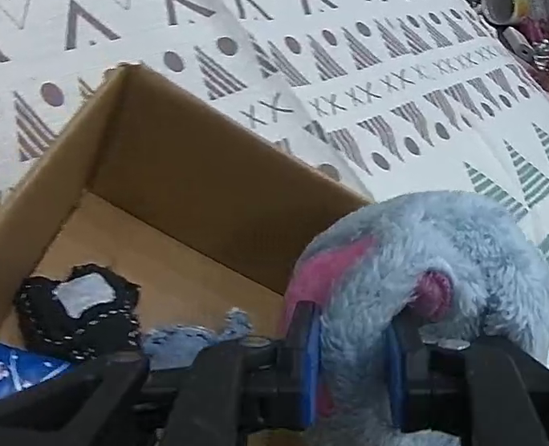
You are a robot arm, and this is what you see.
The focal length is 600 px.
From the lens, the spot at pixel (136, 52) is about 390 millimetres away.
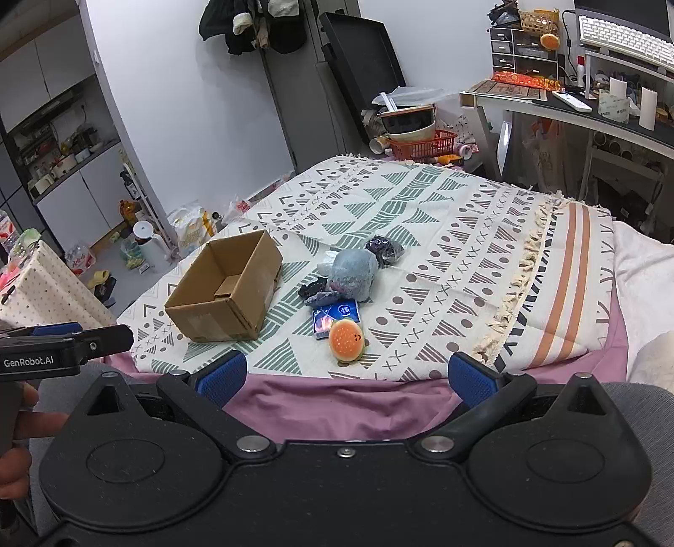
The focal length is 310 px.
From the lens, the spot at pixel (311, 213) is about 788 millimetres away.
